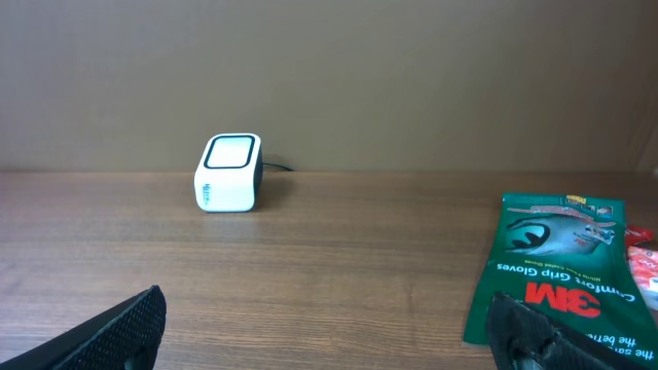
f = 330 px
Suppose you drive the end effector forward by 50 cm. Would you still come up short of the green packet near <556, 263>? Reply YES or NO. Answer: NO
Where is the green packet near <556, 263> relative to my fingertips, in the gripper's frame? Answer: You'd move 24.1 cm to the right, 15.0 cm down and 21.2 cm forward.
